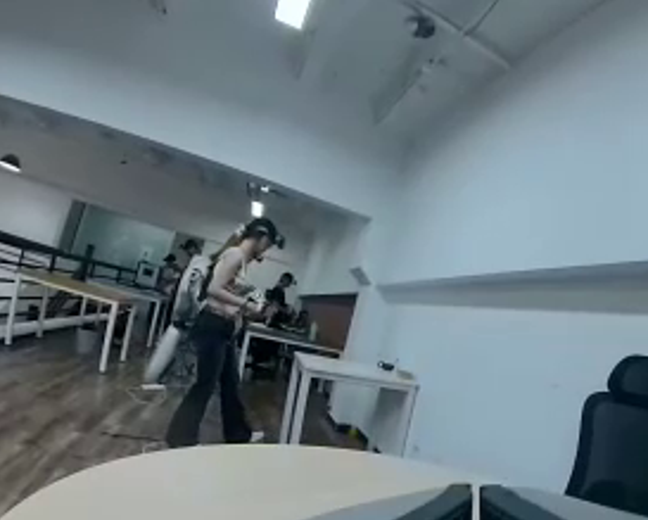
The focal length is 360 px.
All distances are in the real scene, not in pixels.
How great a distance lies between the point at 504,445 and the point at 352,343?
86.52 inches

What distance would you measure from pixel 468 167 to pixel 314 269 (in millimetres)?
3089

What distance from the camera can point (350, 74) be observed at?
342.1cm

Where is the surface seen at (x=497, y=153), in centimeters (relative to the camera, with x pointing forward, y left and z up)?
(198.7, -100.4, 68.5)

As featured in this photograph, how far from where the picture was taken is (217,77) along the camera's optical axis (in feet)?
11.285

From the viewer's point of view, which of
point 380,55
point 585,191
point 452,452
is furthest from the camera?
point 380,55

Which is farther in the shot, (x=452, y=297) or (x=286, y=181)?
(x=286, y=181)

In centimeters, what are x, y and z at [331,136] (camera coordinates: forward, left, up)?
(362.5, -3.3, 121.8)

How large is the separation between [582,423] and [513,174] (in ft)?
4.444

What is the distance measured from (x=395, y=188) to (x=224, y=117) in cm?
176.7

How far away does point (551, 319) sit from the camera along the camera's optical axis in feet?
4.422

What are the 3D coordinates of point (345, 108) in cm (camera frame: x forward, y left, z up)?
(369.3, -15.7, 155.7)

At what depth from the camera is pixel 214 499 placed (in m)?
0.521

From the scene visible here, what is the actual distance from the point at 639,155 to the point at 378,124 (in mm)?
2970

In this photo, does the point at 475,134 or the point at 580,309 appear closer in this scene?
the point at 580,309

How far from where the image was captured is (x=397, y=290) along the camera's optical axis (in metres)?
3.115

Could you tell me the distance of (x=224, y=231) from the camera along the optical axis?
5.057 m

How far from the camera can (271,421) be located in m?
3.226

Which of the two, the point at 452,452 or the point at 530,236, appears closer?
the point at 530,236

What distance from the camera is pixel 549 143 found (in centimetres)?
152.7

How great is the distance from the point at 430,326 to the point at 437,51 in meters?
2.056

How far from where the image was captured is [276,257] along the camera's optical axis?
513.9cm

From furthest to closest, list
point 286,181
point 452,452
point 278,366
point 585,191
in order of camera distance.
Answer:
point 278,366 > point 286,181 > point 452,452 > point 585,191
